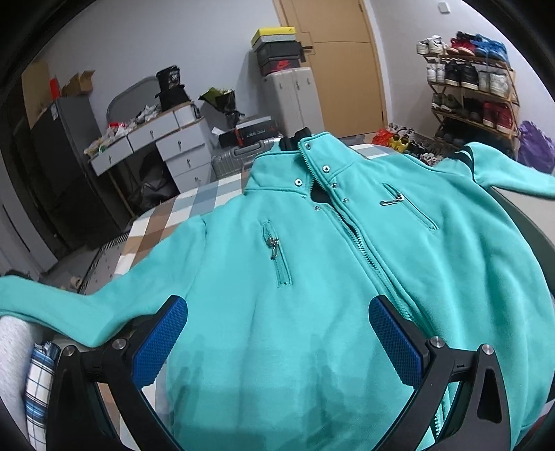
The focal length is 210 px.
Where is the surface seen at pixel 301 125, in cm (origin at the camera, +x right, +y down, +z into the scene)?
(15.9, -72.6, 127.6)

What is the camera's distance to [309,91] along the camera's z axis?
1138mm

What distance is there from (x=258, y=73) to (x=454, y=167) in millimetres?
1702

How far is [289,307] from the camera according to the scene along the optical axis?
0.163 meters

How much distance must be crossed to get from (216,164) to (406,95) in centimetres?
172.0

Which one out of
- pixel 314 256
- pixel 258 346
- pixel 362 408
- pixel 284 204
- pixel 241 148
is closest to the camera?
pixel 362 408

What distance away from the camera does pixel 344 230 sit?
217 mm

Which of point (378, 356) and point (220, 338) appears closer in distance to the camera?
point (378, 356)

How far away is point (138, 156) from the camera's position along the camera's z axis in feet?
4.647

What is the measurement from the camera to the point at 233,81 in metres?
1.351

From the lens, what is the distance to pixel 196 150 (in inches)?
51.10

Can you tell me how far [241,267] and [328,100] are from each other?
190.6 centimetres

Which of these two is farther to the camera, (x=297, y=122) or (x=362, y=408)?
(x=297, y=122)

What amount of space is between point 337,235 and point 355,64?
80.45 inches

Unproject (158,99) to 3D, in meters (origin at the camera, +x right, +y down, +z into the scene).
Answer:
(-0.924, -1.062, 1.217)

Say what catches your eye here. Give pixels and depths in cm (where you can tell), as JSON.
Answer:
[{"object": "table", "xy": [162, 222], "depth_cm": 36.7}, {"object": "shoe rack", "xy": [475, 80]}, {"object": "big teal jacket", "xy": [312, 264], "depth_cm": 19.3}]

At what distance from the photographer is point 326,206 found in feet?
0.847

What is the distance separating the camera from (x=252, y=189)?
1.057 feet
